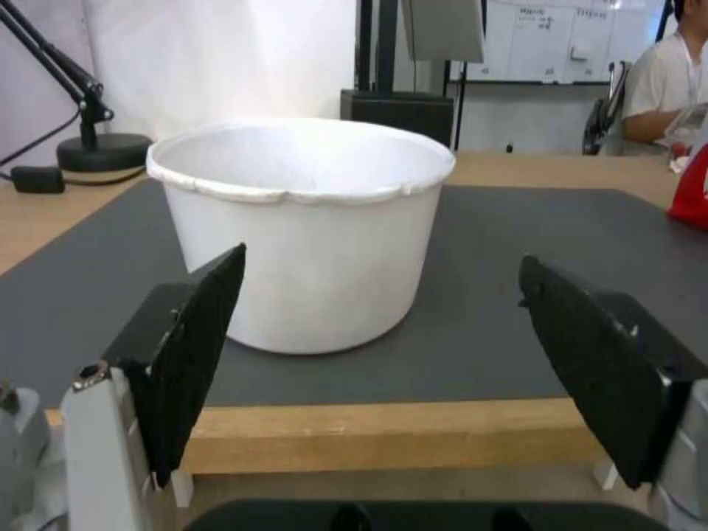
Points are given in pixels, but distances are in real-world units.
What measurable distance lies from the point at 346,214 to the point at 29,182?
53.2cm

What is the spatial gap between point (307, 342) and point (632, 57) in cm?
378.3

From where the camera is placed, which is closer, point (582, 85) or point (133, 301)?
point (133, 301)

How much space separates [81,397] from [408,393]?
0.187 m

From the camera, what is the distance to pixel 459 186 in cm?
58.5

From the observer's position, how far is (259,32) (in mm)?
749

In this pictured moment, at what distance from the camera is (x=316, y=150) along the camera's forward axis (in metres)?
0.397

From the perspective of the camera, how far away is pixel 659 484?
0.076 meters

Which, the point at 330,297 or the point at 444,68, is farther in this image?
the point at 444,68

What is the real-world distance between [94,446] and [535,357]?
26.2cm

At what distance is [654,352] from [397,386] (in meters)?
0.167

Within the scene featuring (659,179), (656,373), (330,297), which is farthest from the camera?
(659,179)

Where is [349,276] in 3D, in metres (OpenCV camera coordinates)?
(-0.003, 0.005, 0.233)

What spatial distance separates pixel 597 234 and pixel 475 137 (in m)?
2.966

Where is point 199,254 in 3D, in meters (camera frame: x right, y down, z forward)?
(-0.103, -0.006, 0.239)

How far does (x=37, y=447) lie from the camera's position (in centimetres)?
7.3

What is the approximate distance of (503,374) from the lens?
241 mm

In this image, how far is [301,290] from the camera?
23.0cm

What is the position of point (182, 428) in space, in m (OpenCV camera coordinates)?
(-0.042, 0.030, 0.088)

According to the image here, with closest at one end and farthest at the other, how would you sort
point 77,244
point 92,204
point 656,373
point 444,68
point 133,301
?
1. point 656,373
2. point 133,301
3. point 77,244
4. point 92,204
5. point 444,68

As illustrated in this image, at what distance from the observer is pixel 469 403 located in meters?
0.223

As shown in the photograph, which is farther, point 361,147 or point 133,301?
point 361,147

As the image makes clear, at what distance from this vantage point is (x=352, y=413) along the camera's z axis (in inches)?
8.50
